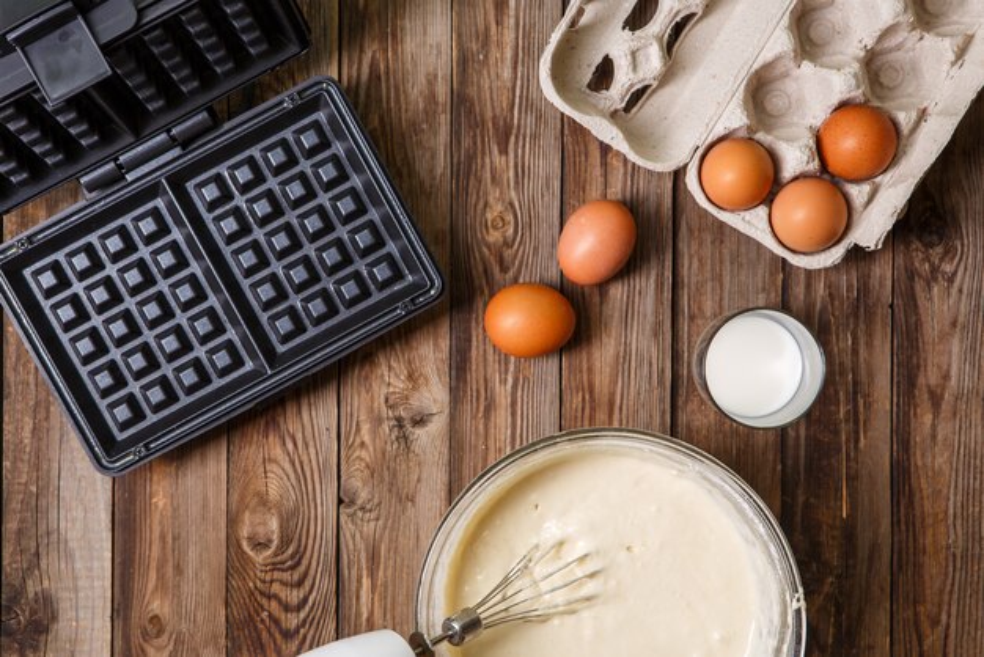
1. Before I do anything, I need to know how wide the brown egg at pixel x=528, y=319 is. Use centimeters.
4.6 centimeters.
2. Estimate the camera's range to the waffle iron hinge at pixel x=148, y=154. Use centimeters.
99.4 centimeters.
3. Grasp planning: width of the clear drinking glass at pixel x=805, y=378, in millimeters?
74 millimeters.
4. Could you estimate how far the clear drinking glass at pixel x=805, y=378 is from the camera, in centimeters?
97.4 centimeters.
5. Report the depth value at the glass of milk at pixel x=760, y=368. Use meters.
0.993 meters.
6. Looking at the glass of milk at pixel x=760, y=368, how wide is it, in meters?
0.074 meters.
